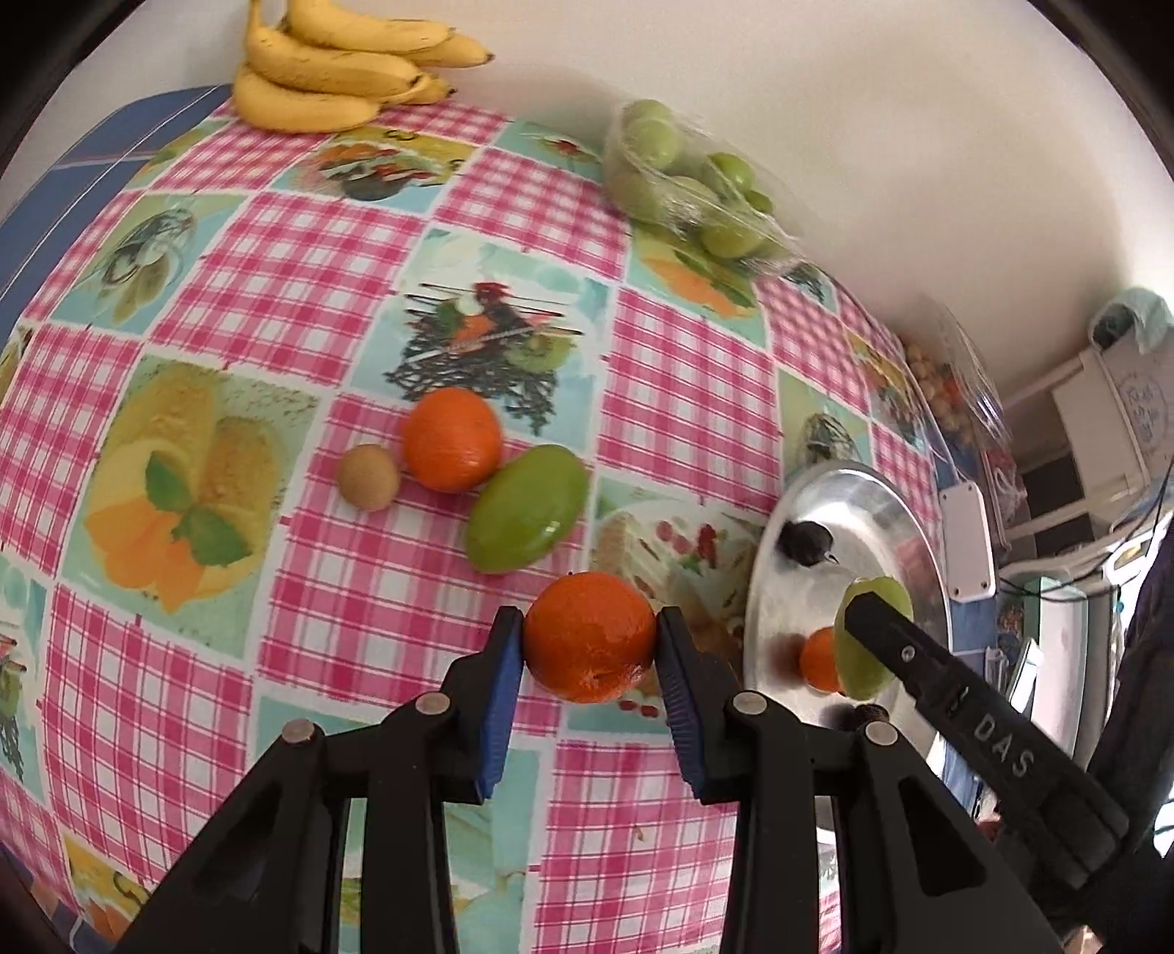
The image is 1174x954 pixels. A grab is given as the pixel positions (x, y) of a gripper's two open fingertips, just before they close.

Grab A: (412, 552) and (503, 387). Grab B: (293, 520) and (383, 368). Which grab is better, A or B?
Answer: A

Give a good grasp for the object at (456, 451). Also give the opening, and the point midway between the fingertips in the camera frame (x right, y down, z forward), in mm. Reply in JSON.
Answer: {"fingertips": [[437, 591], [523, 423]], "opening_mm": 80, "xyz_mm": [-41, -2, 175]}

